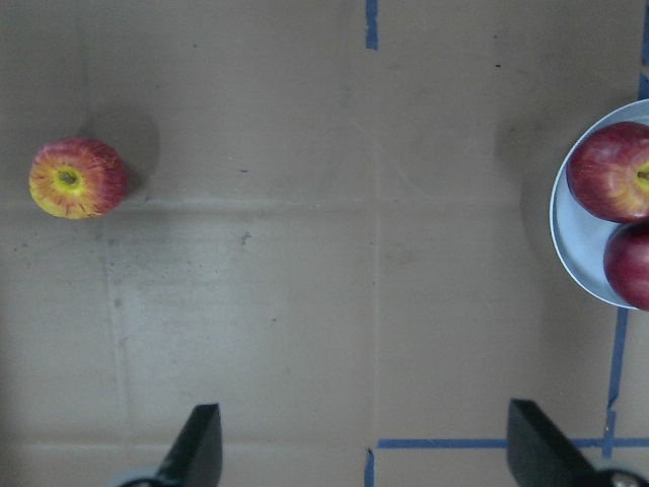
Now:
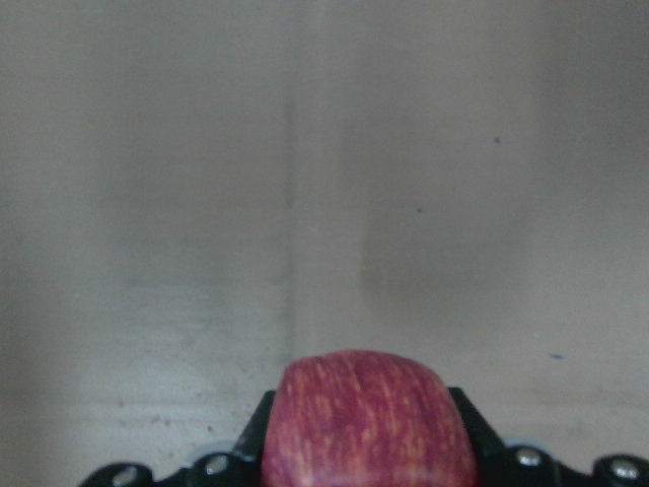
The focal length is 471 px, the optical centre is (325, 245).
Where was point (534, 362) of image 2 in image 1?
[228, 172]
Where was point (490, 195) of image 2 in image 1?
[194, 75]
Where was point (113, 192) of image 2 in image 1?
out of view
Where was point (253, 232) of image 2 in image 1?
[67, 100]
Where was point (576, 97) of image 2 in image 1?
[235, 19]
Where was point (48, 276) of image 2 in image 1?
out of view
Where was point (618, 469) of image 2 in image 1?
on the gripper
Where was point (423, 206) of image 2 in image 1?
[158, 83]
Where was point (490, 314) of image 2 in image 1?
[201, 144]
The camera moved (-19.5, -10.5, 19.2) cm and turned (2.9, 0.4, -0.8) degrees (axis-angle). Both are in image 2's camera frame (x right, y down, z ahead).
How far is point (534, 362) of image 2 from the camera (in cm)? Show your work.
Same point in image 1: (228, 172)
Lens distortion: small
Without the rotation = (228, 172) rotated by (-2.9, -0.4, 0.8) degrees = (226, 195)
Disparity in x = 226 - 534 = -308 px
Pixels from centre = 226 - 325 = -99 px
Depth = (focal length * move right - pixels from centre * move ahead) / disparity = (471 * (-19.5) - (-99) * 19.2) / (-308) = (-9184.5 - (-1900.8)) / (-308) = -7283.7 / (-308) = 23.6 cm
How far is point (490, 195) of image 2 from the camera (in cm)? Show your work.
Same point in image 1: (194, 75)
Lens distortion: small
Without the rotation = (194, 75) rotated by (-2.9, -0.4, 0.8) degrees = (195, 99)
Disparity in x = 195 - 490 = -295 px
Pixels from centre = 195 - 325 = -130 px
Depth = (focal length * move right - pixels from centre * move ahead) / disparity = (471 * (-19.5) - (-130) * 19.2) / (-295) = (-9184.5 - (-2496)) / (-295) = -6688.5 / (-295) = 22.7 cm
